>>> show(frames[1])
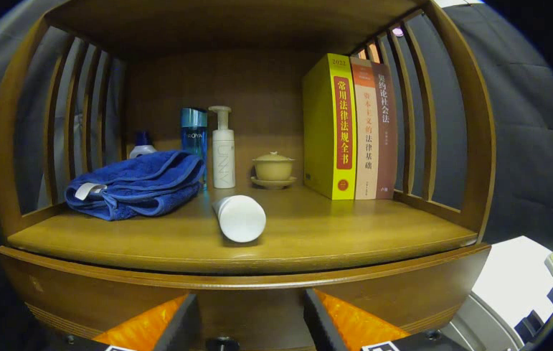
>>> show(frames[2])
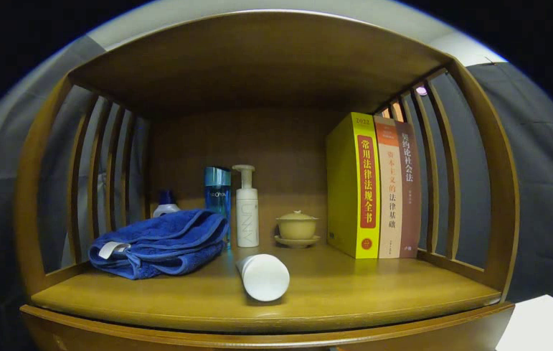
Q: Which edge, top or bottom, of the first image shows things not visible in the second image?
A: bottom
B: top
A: A
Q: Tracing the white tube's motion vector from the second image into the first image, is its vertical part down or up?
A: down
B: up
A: B
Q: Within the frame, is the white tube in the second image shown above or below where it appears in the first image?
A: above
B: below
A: B
